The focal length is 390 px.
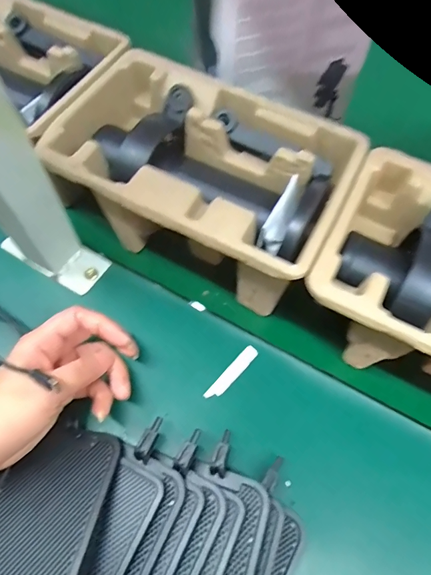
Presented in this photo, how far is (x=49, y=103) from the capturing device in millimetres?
311

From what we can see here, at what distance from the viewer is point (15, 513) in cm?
25.6

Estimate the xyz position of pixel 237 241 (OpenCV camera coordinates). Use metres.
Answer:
(0.015, -0.031, 0.264)

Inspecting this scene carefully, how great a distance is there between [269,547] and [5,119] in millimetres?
308

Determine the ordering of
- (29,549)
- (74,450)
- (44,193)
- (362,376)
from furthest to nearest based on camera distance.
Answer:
(362,376) > (44,193) > (74,450) > (29,549)

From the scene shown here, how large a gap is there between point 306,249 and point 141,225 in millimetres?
153

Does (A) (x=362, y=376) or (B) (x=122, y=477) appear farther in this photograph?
(A) (x=362, y=376)

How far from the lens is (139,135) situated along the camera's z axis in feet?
1.011

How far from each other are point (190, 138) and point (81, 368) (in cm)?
20.1

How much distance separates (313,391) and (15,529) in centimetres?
25.4

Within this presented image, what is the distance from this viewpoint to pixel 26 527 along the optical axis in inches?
9.82

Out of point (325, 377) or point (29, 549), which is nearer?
point (29, 549)

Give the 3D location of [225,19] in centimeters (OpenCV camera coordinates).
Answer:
(0.8, -21.6, 31.4)

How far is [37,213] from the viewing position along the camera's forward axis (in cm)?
32.4

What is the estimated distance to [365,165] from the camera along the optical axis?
0.966ft

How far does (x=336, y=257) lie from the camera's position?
25.7cm

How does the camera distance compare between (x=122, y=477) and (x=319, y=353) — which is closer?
(x=122, y=477)

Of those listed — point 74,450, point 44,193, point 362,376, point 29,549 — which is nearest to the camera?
point 29,549

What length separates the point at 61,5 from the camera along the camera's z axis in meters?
0.814

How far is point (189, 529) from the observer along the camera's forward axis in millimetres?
252

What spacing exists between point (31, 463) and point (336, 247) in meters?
0.261

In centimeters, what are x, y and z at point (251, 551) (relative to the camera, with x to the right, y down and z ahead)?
(2.3, 16.7, 24.7)

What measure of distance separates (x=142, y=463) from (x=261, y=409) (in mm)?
123
